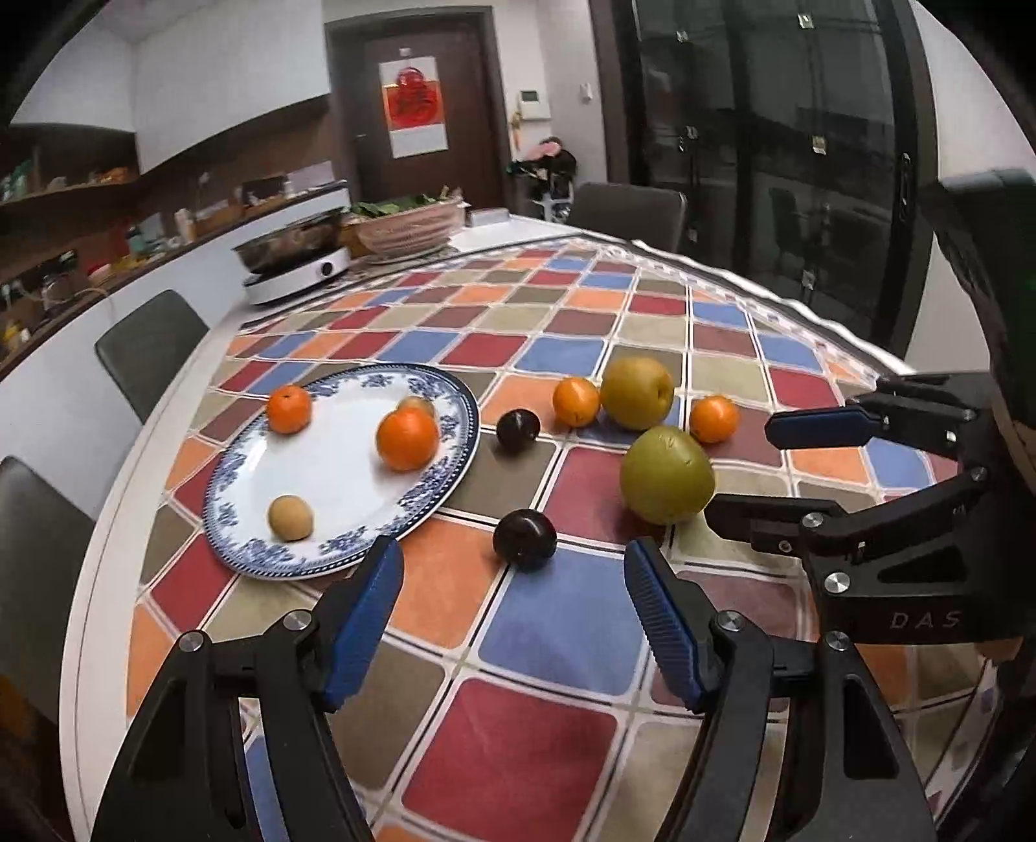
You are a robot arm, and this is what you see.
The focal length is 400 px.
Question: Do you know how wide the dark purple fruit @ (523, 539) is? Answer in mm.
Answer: 29

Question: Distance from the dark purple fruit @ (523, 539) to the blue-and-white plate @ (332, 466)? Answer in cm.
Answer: 15.8

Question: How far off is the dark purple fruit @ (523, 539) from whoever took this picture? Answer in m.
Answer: 0.177

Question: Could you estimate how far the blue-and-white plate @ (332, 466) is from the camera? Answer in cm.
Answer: 26.0

